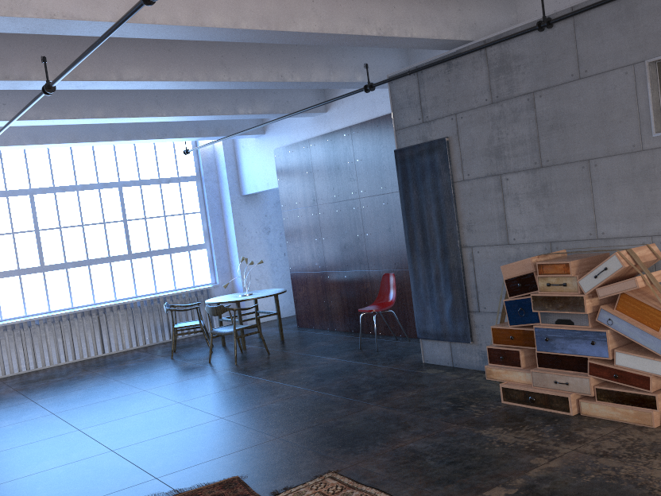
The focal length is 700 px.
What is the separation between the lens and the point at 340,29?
642 cm

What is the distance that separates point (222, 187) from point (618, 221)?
9.03 meters

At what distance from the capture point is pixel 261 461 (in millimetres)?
5498

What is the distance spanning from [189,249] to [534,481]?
1002cm

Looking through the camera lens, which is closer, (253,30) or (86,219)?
(253,30)

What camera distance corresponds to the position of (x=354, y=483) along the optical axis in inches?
185

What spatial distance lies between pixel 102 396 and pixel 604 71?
6.77 meters

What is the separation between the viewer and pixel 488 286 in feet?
23.8

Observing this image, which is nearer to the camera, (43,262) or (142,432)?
(142,432)

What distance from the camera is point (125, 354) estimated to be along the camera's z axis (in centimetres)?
1192

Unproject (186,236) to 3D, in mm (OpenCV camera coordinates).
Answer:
(-2758, -219, 13469)

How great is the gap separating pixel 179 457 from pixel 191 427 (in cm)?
90

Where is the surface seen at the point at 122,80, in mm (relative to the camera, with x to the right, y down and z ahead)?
(-2093, -1682, 7124)

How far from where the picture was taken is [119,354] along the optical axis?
12093 millimetres

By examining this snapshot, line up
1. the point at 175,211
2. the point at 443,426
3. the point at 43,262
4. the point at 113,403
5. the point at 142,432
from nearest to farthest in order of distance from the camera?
the point at 443,426 → the point at 142,432 → the point at 113,403 → the point at 43,262 → the point at 175,211

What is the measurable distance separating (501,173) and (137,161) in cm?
806

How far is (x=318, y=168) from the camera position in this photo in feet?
37.1

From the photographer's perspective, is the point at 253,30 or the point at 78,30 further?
the point at 253,30

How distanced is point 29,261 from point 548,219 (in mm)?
8885

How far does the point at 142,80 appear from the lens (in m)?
7.24

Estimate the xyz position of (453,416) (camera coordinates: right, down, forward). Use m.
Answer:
(1.06, 1.44, 6.01)

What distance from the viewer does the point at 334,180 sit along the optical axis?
10988 millimetres

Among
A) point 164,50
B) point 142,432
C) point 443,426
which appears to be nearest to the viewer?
point 443,426
